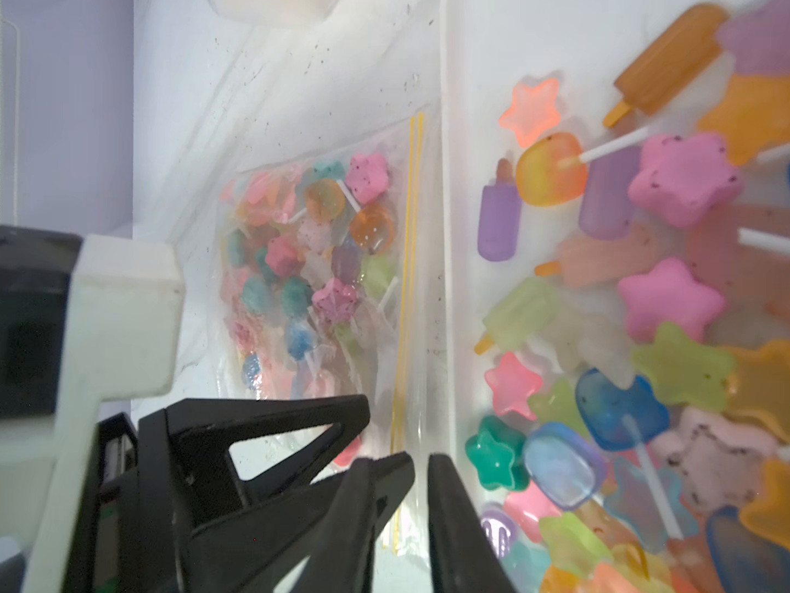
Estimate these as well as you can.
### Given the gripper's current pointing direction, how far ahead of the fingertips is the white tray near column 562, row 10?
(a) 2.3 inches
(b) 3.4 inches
b

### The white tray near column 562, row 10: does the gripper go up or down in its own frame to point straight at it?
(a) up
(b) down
a

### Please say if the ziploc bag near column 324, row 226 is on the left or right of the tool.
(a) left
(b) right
a

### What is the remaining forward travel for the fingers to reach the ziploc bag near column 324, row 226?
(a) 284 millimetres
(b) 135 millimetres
b

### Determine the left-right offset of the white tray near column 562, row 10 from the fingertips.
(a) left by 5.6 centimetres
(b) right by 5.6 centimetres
b

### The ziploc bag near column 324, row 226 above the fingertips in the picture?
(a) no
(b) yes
b

